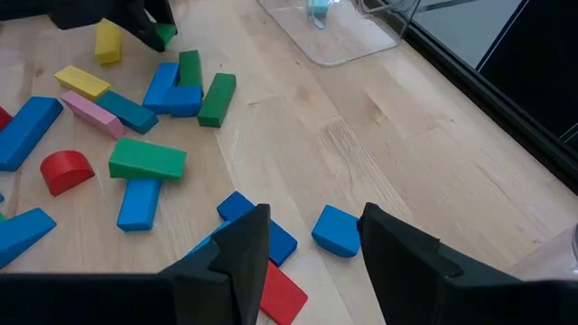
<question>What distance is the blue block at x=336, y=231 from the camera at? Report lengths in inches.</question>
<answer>9.2 in</answer>
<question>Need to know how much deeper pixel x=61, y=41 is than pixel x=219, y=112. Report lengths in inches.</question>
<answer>3.8 in</answer>
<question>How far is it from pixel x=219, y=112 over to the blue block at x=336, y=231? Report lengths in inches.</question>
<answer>7.0 in</answer>
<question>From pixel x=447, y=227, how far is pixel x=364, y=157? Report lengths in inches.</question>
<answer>3.9 in</answer>
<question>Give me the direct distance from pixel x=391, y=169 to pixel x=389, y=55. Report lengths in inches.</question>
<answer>7.7 in</answer>
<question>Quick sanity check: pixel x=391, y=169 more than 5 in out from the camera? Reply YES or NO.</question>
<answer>YES</answer>
